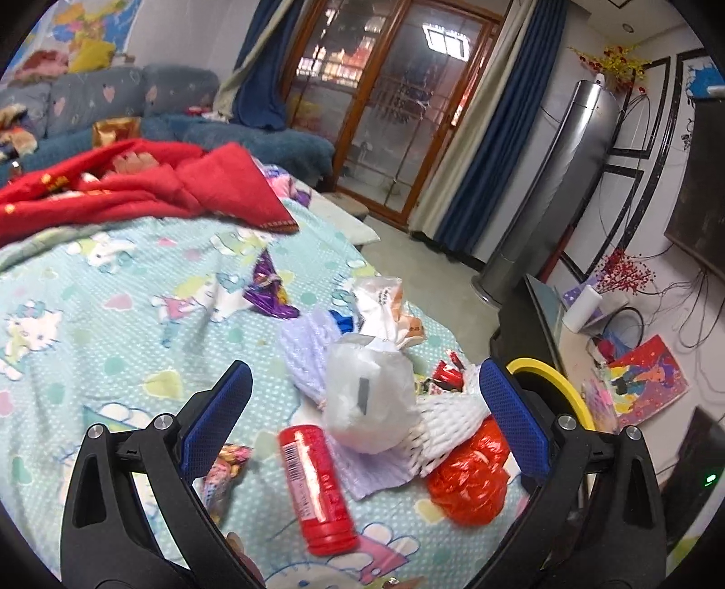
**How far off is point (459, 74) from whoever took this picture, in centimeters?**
about 171 cm

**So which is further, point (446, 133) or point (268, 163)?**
point (446, 133)

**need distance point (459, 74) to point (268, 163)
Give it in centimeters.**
about 174 cm

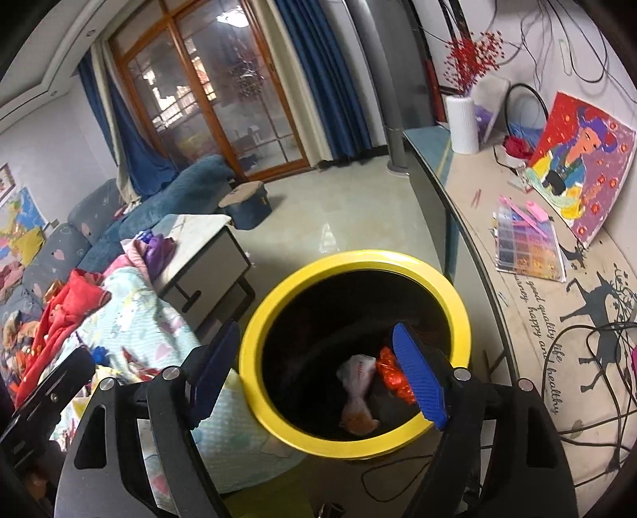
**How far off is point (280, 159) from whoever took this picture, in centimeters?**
about 228 cm

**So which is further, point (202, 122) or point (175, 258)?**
point (202, 122)

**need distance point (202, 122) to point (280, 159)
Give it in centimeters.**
about 95 cm

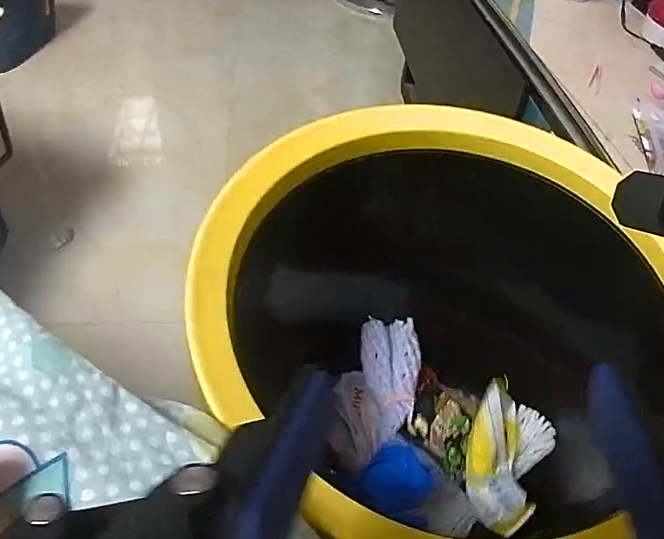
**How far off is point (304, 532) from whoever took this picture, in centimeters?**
about 14 cm

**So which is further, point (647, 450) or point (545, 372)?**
point (545, 372)

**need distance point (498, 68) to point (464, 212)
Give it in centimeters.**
about 40 cm

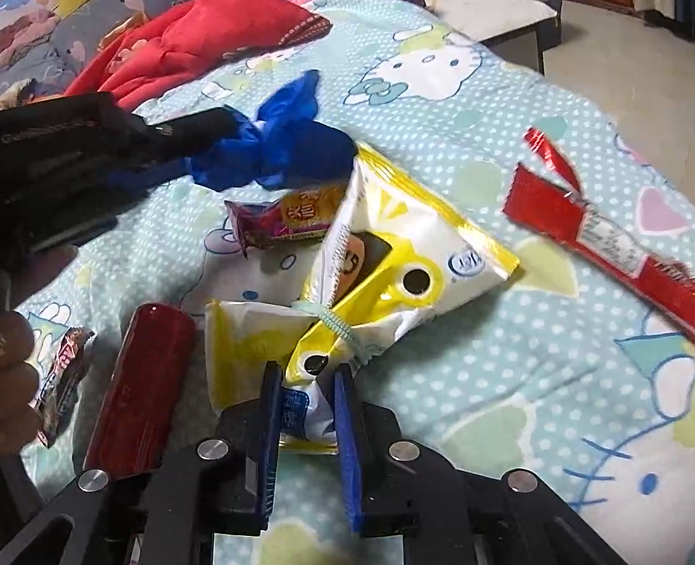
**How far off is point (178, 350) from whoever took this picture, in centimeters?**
about 16 cm

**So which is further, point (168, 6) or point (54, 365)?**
point (168, 6)

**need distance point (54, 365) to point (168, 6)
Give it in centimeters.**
about 262 cm

